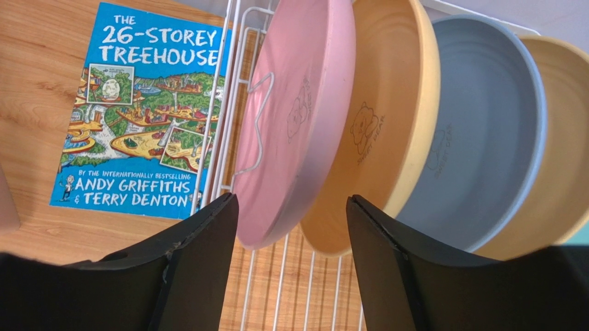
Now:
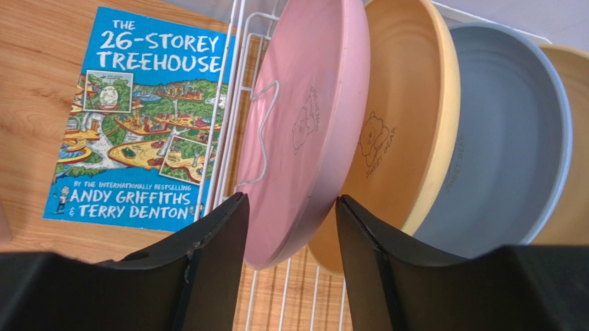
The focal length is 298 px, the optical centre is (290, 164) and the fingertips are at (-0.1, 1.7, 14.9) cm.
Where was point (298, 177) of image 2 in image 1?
[292, 165]
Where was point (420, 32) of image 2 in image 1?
[408, 24]
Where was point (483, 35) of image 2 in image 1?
[471, 27]
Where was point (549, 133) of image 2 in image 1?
[527, 118]
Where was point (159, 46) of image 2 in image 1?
[159, 40]
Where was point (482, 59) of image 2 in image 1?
[469, 50]
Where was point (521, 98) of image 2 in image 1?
[503, 85]
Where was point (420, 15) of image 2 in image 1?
[407, 8]
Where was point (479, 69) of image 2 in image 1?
[467, 60]
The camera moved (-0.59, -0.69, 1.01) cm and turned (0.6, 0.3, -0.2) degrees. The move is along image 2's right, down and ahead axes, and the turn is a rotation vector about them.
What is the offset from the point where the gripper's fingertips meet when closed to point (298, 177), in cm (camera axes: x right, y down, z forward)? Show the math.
Same point in image 1: (292, 165)
Lens distortion: small
Corrected for the turn = (292, 165) rotated by (-0.6, -0.3, 0.2) degrees = (290, 168)
Parallax in y = 168 − 177 = -9 px, too small to triangulate
Depth by eye ≈ 13.9 cm
Right of the camera = (x − centre x) × depth ÷ focal length = (298 − 290) × 13.9 ÷ 298 = 0.4 cm
Down from the camera = (y − centre y) × depth ÷ focal length = (177 − 164) × 13.9 ÷ 298 = 0.6 cm
Offset = (right, down, depth) − fingertips = (0.4, 0.6, 13.9) − (-0.1, 1.7, 14.9) = (0.5, -1.1, -1.0) cm
If I closed now, would that point be between the fingertips? maybe
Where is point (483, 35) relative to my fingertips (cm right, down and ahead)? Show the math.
Same point in image 1: (471, 27)
Lens distortion: small, but there's too little parallax to triangulate reliably
Depth by eye ≈ 19.2 cm
Right of the camera ≈ 12.6 cm
Down from the camera ≈ -8.5 cm
Offset = (right, down, depth) − fingertips = (12.6, -8.5, 19.2) − (-0.1, 1.7, 14.9) = (12.7, -10.2, 4.3) cm
If I closed now, would that point be between the fingertips? no
